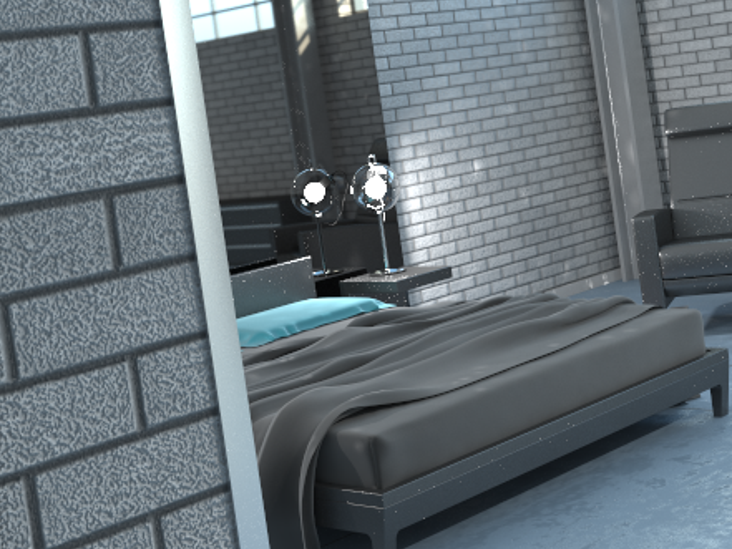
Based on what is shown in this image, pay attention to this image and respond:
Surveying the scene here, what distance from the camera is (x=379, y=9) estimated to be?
26.0 feet

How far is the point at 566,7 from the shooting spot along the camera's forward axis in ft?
29.8

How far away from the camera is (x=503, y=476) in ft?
15.5

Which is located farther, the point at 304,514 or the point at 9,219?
the point at 304,514

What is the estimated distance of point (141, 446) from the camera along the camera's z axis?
1.31 metres

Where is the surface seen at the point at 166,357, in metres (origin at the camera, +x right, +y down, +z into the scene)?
(-0.18, 0.07, 1.33)

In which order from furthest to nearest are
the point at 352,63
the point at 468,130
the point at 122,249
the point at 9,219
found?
the point at 468,130 → the point at 352,63 → the point at 122,249 → the point at 9,219

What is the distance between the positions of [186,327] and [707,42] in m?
7.99

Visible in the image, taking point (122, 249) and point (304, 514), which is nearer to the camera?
point (122, 249)

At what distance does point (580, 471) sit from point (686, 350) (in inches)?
26.8

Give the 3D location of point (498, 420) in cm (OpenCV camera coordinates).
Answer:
(43, 46, 477)

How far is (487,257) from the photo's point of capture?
853 cm

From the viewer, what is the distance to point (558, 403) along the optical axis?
4.99 metres

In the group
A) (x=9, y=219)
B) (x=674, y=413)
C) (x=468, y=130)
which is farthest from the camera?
(x=468, y=130)

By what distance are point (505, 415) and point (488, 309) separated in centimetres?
114

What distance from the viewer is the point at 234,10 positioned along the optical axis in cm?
701

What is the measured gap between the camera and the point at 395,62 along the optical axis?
801 centimetres

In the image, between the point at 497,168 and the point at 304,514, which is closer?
the point at 304,514

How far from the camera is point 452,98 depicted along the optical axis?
833cm

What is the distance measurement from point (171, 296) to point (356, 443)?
3147 mm

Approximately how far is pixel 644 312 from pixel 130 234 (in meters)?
4.59

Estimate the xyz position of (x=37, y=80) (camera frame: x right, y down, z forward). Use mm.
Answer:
(-278, -164, 1235)

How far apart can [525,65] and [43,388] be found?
7.77 m
